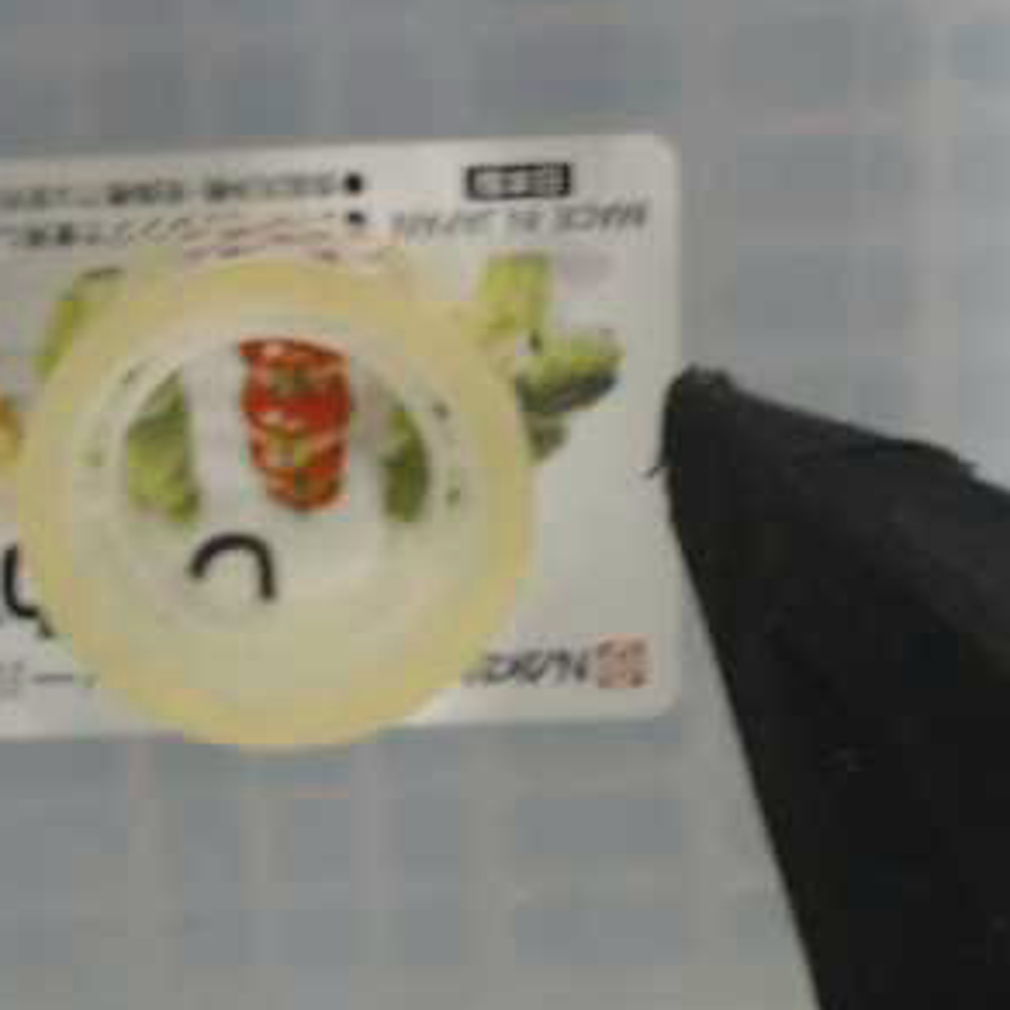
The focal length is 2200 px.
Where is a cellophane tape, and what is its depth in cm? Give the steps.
Pixel: (274, 492)
Endpoints: (15, 503), (530, 503)
Size in pixels = 530 - 15 = 515 px
True size: about 4.4 cm
Depth = focal length * true size / size in pixels = 2200 * 4.4 / 515 = 18.8 cm
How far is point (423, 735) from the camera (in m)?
0.198
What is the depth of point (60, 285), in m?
0.187
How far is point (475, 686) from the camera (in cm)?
19.6
